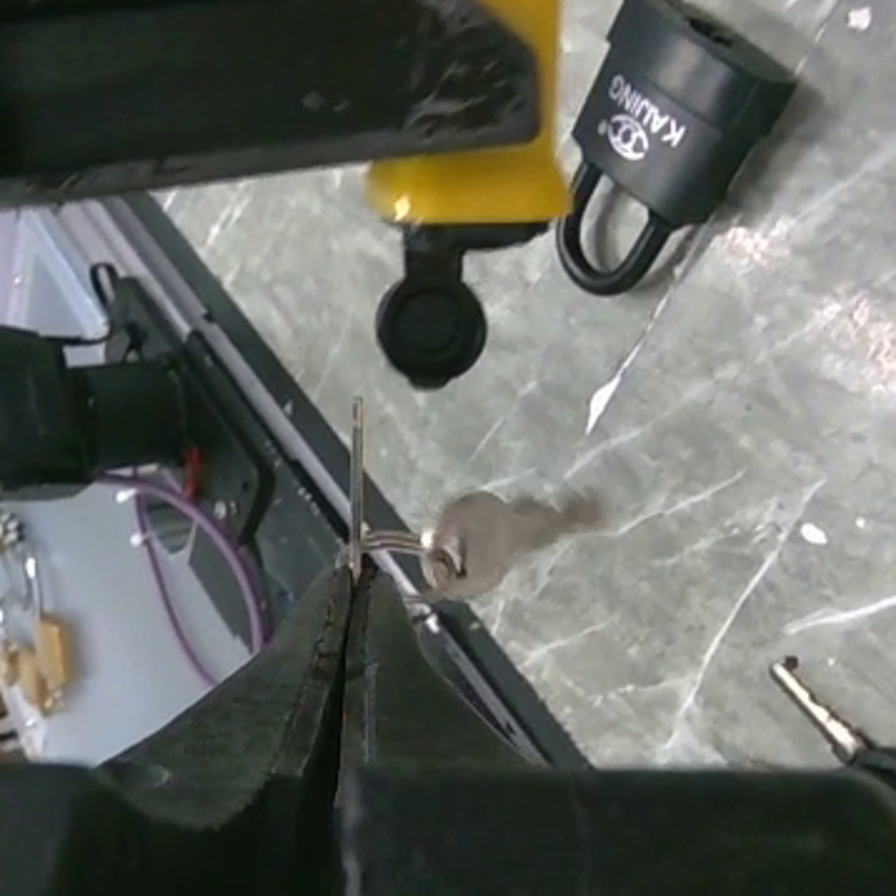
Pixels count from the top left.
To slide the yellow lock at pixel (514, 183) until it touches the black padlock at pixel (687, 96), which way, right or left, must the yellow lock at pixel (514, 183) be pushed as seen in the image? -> Right.
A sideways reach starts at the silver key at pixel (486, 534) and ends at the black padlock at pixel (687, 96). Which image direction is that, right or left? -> Right.
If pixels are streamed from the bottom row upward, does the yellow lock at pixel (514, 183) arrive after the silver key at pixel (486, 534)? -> Yes.
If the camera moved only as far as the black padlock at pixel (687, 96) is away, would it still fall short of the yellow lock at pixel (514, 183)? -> No.
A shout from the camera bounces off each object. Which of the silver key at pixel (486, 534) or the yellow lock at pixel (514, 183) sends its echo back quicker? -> The yellow lock.
